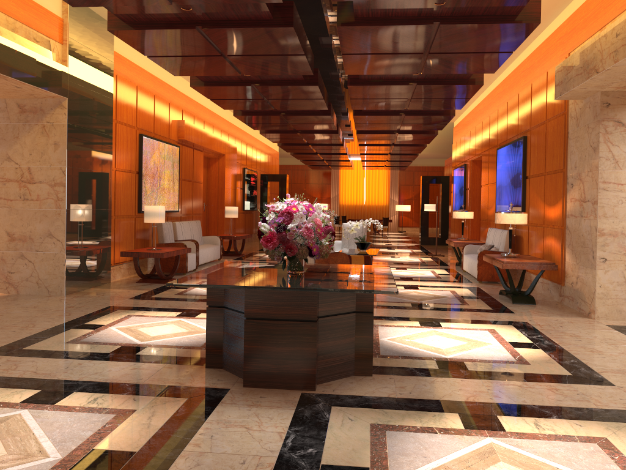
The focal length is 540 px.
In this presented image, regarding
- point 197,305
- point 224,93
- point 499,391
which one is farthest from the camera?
point 224,93

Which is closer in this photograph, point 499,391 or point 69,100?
point 499,391

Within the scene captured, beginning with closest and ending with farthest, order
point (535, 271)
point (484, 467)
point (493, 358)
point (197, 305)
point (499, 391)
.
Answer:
point (484, 467) < point (499, 391) < point (493, 358) < point (197, 305) < point (535, 271)

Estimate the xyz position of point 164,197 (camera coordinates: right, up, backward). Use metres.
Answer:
(-3.04, 0.33, -11.07)

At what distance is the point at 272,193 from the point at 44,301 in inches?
665

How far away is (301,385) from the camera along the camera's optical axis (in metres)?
3.81

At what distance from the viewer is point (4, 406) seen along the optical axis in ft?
11.2

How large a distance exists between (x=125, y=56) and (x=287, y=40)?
4.25 metres

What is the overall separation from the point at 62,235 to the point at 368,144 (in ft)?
37.7

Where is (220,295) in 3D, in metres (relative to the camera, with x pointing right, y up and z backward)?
(-0.73, -0.65, -4.27)

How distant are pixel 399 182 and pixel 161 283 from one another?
23.6 metres

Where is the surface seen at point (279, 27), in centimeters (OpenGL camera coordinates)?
(-38, 207, -603)

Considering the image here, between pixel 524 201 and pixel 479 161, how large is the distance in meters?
5.48

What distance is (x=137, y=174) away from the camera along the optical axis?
9898 millimetres

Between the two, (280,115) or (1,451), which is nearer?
(1,451)

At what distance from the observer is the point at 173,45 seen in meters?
6.78

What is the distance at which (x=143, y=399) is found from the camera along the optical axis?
3.58m

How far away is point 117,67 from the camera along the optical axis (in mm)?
9094

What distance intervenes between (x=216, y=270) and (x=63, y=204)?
4.04 metres

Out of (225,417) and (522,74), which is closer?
(225,417)

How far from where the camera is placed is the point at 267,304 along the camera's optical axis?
3.83m

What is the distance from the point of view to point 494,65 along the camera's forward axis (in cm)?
743

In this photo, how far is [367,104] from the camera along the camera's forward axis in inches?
411
